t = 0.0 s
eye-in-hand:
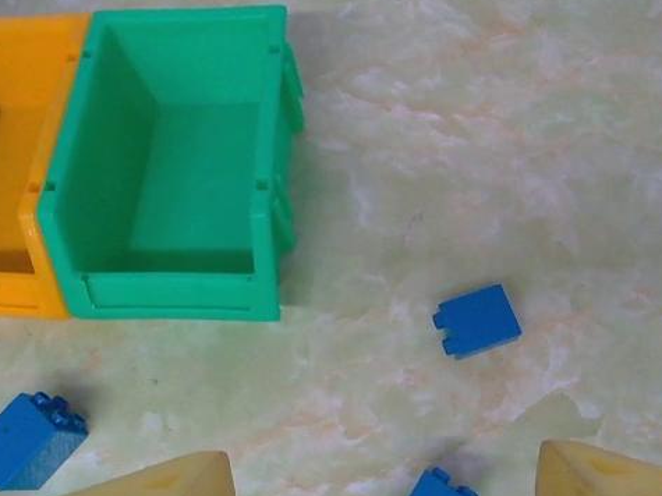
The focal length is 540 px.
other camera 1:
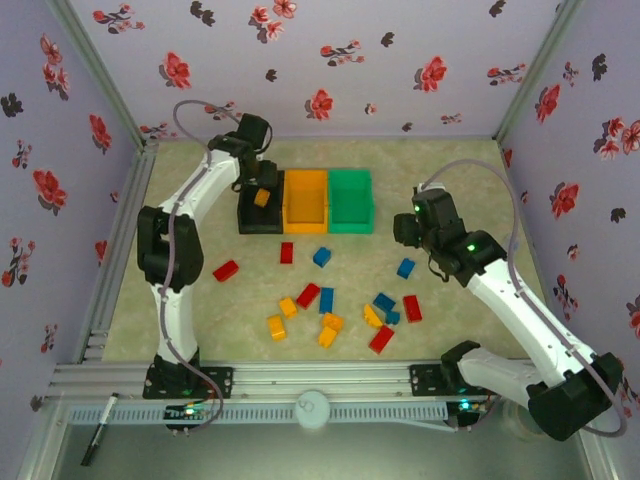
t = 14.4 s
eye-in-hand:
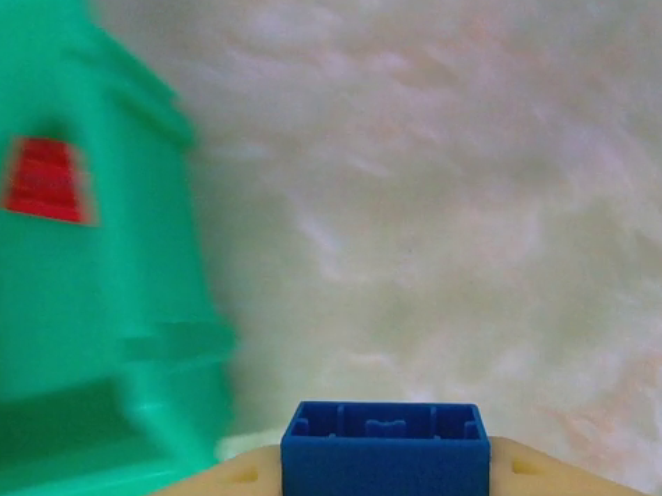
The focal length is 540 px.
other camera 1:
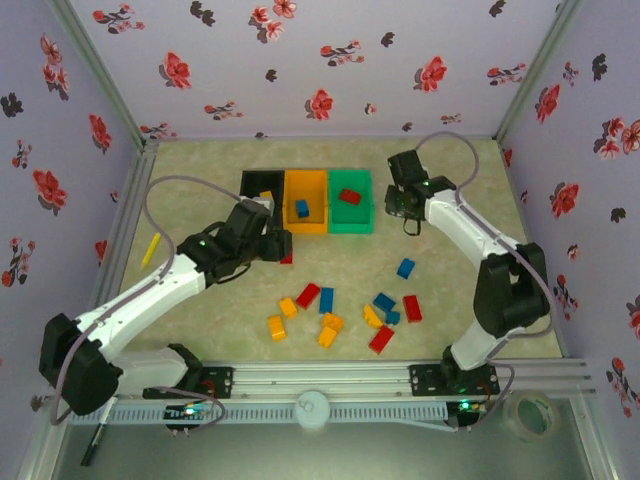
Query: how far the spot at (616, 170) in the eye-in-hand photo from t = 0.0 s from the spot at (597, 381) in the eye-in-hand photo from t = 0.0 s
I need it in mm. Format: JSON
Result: {"estimate_mm": 140}
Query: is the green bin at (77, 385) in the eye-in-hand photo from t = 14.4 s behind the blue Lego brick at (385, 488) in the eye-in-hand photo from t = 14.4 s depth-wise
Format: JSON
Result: {"estimate": true}
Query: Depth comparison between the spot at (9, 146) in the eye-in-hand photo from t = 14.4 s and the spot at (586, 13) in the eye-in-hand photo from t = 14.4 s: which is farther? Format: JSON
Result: {"estimate": "spot at (9, 146) in the eye-in-hand photo from t = 14.4 s"}
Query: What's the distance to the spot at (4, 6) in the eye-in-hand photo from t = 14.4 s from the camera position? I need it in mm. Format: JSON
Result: {"estimate_mm": 175}
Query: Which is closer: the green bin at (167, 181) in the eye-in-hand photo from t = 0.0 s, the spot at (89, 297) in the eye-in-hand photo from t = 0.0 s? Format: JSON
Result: {"estimate": "spot at (89, 297) in the eye-in-hand photo from t = 0.0 s"}
